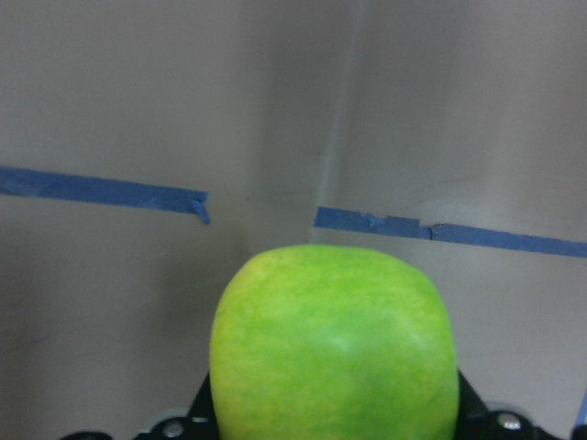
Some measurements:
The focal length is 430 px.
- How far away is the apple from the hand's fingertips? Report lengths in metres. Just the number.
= 0.039
